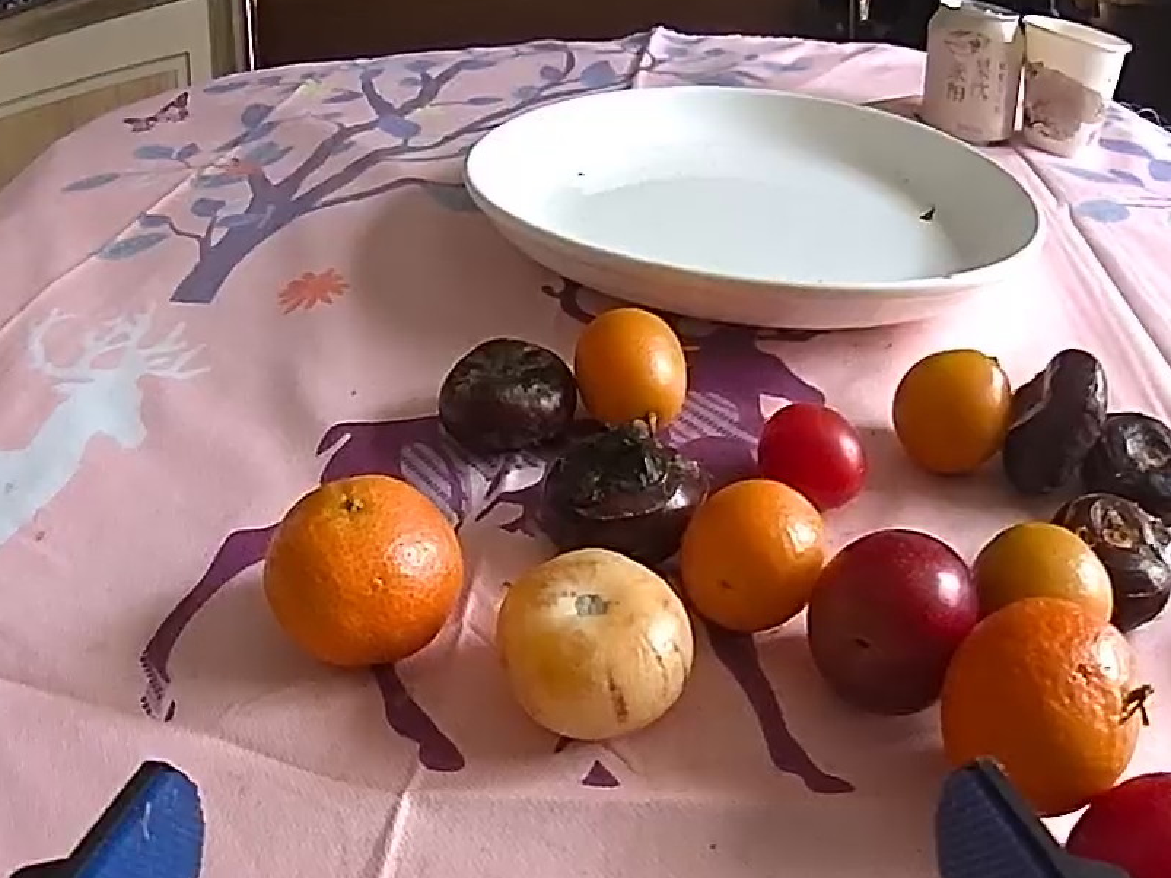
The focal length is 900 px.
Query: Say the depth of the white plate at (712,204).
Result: About 39.8 cm.
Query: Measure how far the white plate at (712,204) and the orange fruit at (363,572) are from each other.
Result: About 28.4 cm.
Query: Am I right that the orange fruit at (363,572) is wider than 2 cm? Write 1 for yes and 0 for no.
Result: 1
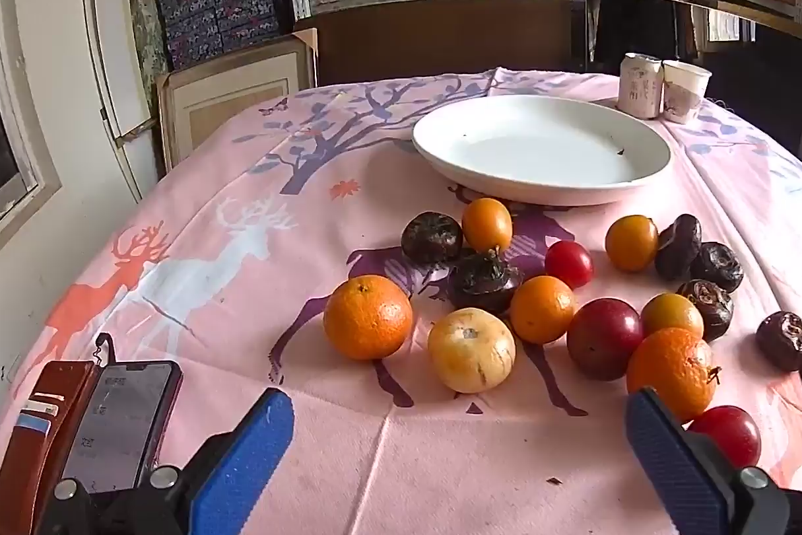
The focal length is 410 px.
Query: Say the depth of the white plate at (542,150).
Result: About 40.0 cm.
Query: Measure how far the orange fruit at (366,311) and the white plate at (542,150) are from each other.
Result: About 28.7 cm.
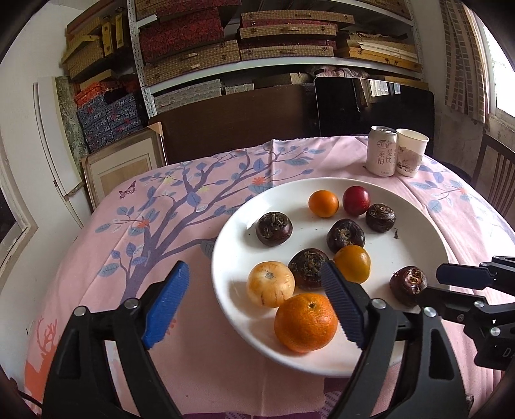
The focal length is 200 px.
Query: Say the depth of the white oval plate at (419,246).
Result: About 16.9 cm.
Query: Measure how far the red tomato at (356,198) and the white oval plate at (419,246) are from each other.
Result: About 10.2 cm.
